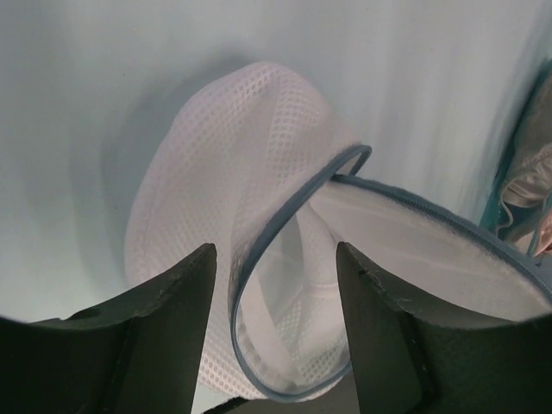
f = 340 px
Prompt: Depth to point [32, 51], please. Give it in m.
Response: Approx. 0.137 m.

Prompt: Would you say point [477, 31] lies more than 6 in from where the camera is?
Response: Yes.

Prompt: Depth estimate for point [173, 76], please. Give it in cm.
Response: Approx. 17.2 cm.

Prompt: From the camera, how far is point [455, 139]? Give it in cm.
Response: Approx. 35.9 cm.

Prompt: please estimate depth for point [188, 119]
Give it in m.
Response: Approx. 0.162 m.

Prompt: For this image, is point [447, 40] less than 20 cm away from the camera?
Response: No.

